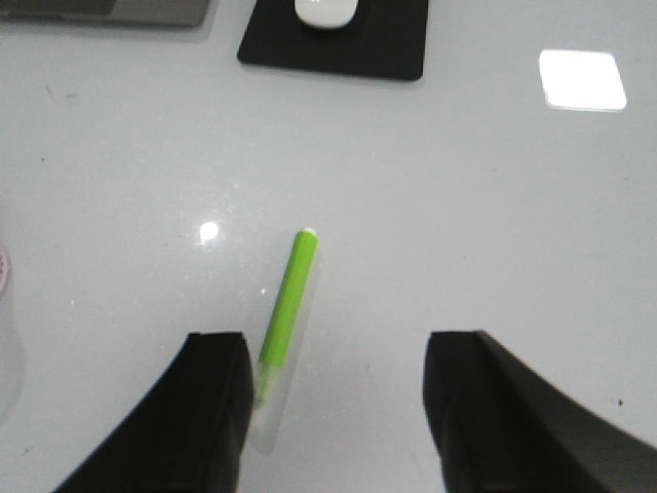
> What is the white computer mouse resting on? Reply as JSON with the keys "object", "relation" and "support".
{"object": "white computer mouse", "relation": "on", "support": "black mat"}
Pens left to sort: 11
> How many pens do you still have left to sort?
11 pens.
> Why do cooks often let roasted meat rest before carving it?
Resting helps the meat keep more of its juices when it is cut.
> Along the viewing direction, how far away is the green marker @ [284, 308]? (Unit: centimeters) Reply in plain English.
The camera is separated from the green marker @ [284, 308] by 31.9 centimetres.
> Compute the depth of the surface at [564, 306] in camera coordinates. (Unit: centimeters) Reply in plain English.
The depth of the surface at [564, 306] is 33.4 centimetres.
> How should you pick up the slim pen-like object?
Gently, across its middle.
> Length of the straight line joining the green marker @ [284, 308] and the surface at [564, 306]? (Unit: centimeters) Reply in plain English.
Measured point to point, the green marker @ [284, 308] and the surface at [564, 306] are 18.3 centimetres apart.
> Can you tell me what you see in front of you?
I see a pale grey tabletop with a slim green pen-like object between my dark gripper fingers, a white mouse on a black mat, and a small white square.
